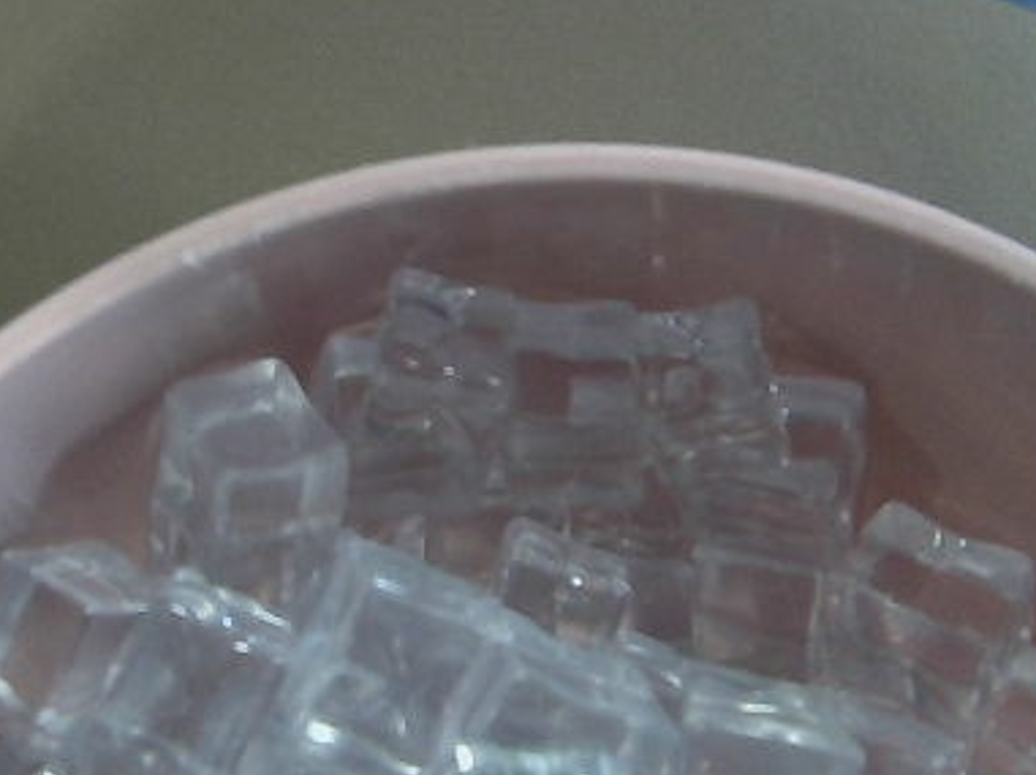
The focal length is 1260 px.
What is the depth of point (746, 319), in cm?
17.1
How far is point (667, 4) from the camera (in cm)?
22.0
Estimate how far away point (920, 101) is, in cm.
22.2
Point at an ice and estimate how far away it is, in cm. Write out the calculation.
Pixel: (248, 501)
Endpoints: (239, 588), (265, 359)
Size in the image = sqrt((265 - 239)^2 + (588 - 359)^2) = 230 px
Actual size ≈ 3.2 cm
Distance from the camera = focal length * actual size / size in the image = 1260 * 3.2 / 230 = 17.5 cm
